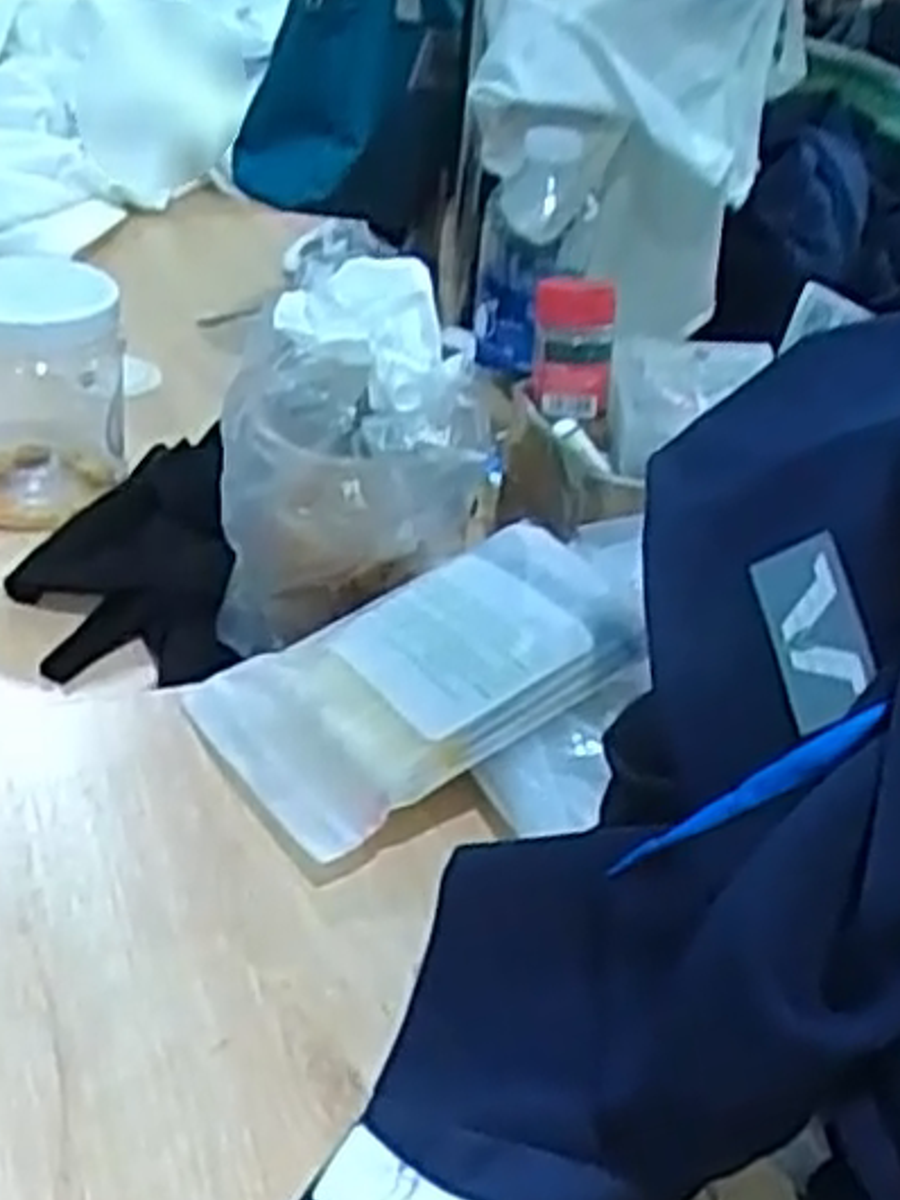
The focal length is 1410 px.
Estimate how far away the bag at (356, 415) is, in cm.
60.8
